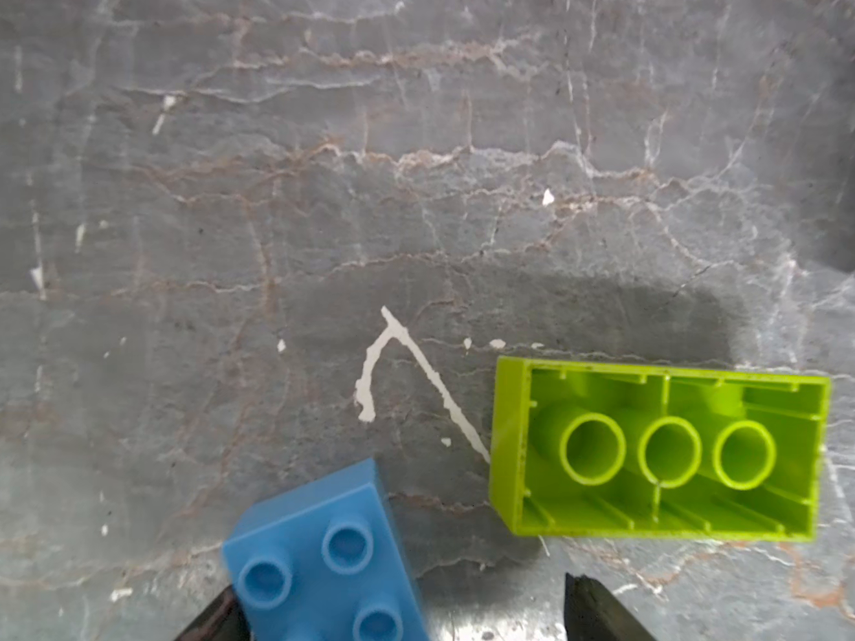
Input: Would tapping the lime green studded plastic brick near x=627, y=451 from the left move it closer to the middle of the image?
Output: no
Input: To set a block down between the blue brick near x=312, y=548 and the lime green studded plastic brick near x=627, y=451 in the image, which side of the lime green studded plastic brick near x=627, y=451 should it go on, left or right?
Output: left
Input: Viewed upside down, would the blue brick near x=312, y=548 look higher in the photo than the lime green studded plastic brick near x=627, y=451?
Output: yes
